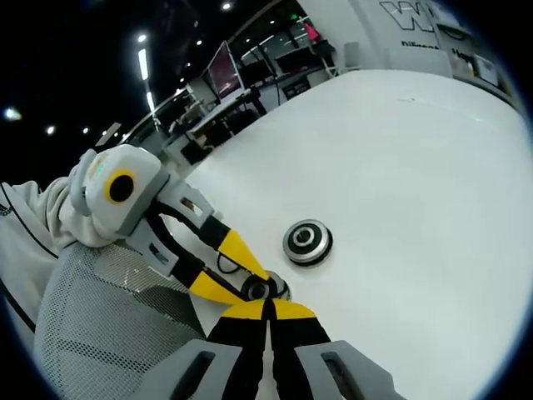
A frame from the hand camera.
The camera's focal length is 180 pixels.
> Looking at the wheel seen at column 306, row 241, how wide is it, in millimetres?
42 mm
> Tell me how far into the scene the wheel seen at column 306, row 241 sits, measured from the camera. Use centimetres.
14.4 cm
